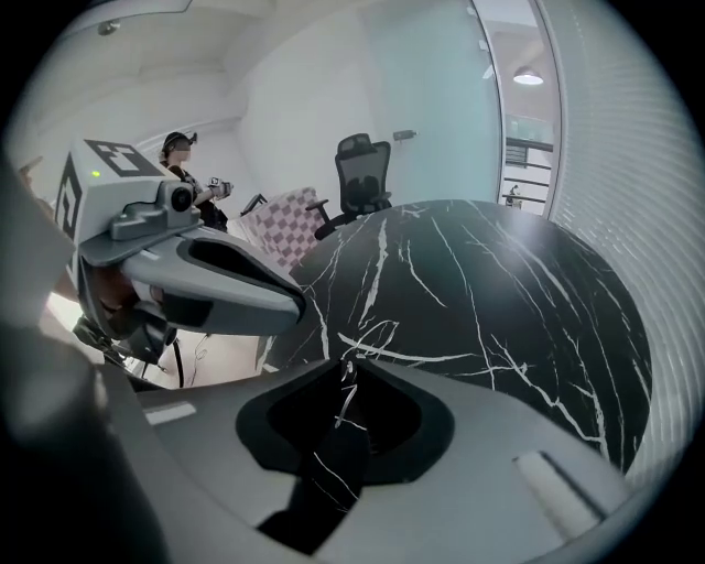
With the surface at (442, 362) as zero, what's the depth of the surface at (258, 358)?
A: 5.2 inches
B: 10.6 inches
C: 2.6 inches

C

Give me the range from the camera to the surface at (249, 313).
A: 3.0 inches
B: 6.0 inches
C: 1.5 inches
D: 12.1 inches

A

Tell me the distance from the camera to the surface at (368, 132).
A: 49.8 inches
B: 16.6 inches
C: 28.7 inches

A

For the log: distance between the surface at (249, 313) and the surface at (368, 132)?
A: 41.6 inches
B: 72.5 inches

B

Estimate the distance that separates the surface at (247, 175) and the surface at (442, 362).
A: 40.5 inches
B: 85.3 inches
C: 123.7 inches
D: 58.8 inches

C

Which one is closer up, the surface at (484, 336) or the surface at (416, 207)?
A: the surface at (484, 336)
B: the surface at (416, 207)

A

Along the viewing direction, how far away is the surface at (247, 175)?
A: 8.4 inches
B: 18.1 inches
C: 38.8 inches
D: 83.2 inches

D

